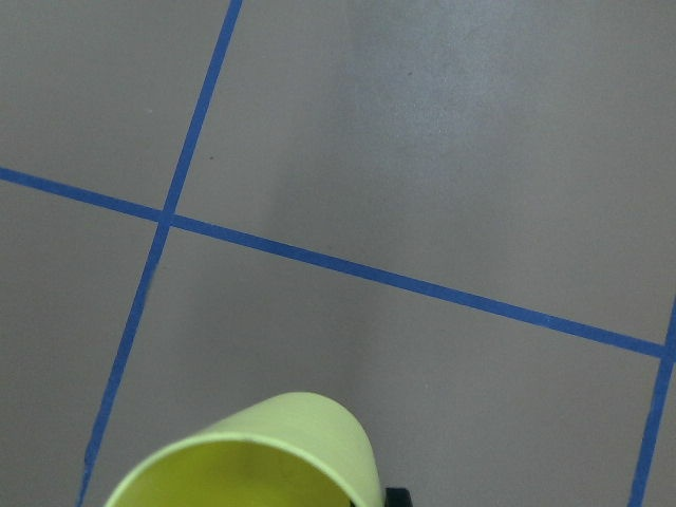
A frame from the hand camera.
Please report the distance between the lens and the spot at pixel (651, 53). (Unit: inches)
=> About 15.3 in.
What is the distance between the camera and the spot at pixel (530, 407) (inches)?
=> About 14.6 in.
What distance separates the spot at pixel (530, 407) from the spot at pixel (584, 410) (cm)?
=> About 4.0 cm.
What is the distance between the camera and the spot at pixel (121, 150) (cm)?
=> About 39.8 cm.
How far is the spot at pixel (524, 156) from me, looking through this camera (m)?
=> About 0.385 m.
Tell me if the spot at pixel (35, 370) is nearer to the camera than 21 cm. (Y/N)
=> N.
